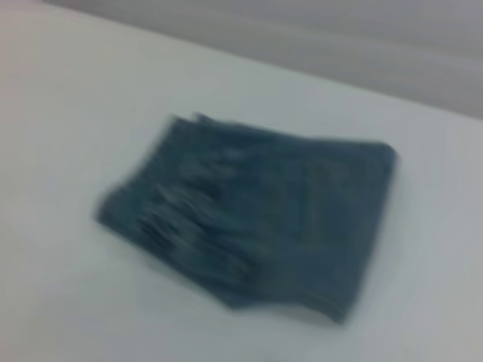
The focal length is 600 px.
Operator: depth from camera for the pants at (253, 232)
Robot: 24.3 inches
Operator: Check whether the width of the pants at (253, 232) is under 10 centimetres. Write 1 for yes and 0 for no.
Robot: 0
